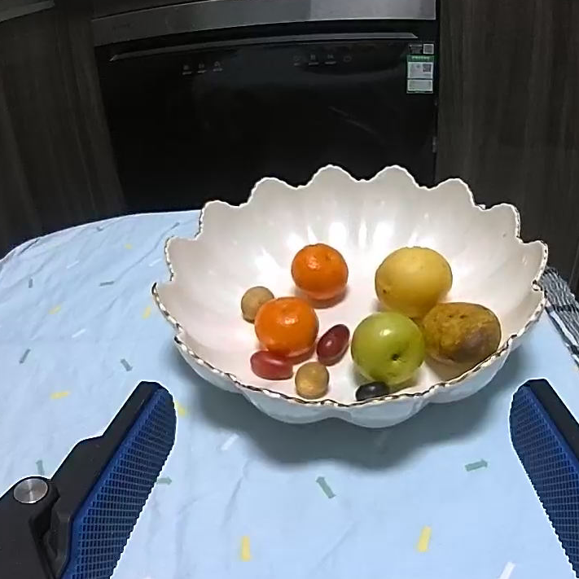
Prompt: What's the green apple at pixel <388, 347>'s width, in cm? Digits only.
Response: 4.8

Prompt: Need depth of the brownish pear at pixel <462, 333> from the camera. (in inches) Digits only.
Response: 12.0

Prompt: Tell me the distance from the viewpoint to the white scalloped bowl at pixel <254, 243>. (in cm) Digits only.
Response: 44.6

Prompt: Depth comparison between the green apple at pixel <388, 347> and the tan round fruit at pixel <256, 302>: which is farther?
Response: tan round fruit

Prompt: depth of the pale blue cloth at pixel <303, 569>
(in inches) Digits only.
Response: 8.9

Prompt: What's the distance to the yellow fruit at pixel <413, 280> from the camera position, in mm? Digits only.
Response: 357

